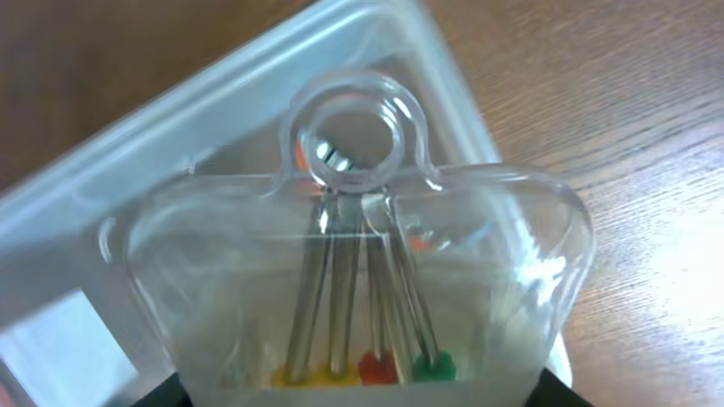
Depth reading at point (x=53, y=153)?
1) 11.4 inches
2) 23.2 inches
1)
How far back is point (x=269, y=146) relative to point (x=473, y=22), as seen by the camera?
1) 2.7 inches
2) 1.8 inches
2)
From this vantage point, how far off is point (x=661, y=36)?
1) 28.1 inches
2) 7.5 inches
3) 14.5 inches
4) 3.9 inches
2)
